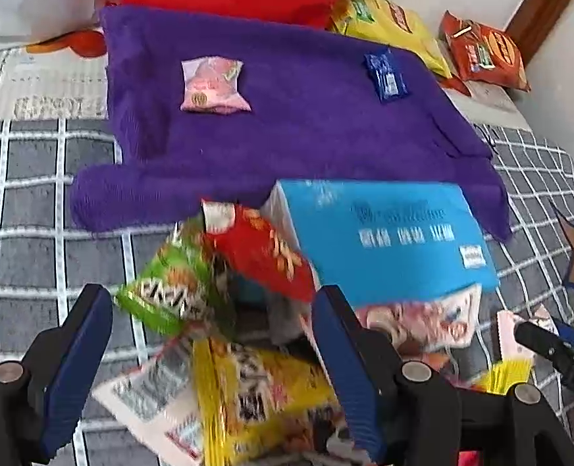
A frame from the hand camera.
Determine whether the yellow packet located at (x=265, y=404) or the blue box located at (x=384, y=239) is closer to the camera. The yellow packet.
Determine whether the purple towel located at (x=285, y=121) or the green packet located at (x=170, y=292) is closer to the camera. The green packet.
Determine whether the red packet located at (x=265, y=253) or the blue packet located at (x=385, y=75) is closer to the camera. The red packet.
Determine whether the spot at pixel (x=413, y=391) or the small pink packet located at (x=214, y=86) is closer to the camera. The spot at pixel (x=413, y=391).
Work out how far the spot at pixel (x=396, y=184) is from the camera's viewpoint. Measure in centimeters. Roughly 26.5 cm.
